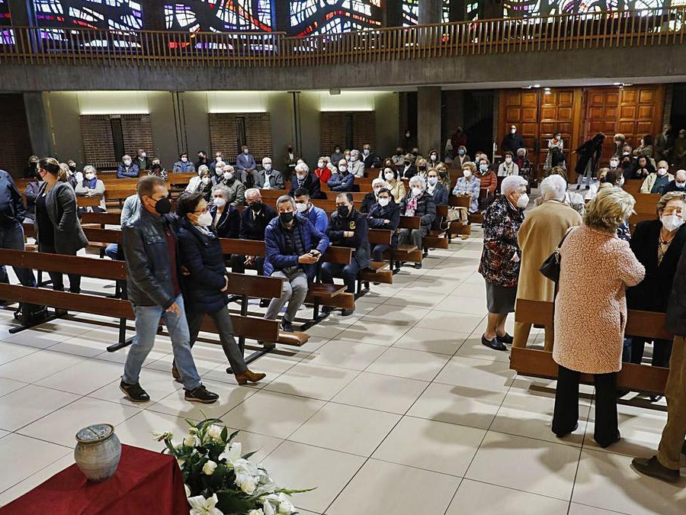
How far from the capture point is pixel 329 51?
15177 mm

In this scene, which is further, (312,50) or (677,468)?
(312,50)

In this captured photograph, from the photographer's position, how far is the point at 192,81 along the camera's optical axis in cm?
1604

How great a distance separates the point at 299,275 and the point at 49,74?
12.6 metres

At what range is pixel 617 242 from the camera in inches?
123

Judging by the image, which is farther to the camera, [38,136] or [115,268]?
[38,136]

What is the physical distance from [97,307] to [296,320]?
1881 mm

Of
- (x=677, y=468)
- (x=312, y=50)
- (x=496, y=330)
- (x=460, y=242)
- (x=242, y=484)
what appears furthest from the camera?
(x=312, y=50)

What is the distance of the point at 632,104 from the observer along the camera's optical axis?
1572cm

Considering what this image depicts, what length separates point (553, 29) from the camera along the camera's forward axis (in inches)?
480

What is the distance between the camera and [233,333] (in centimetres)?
475

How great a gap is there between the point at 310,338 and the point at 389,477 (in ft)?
7.82

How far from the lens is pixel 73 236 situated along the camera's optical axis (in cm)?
614

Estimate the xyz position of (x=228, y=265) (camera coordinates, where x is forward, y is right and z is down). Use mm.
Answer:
(7796, -1529, 113)

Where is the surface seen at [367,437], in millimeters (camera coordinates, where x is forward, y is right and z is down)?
(3761, 166, 1185)

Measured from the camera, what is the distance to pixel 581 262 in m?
3.22

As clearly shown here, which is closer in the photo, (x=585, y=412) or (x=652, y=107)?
(x=585, y=412)

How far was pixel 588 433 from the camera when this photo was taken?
3667mm

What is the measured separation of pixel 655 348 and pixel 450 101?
15.2 meters

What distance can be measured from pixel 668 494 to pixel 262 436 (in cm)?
246

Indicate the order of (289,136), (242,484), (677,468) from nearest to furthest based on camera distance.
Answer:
(242,484), (677,468), (289,136)

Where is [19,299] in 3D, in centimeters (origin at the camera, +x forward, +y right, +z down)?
(589, -319, 42)

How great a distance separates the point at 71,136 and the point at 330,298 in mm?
14046
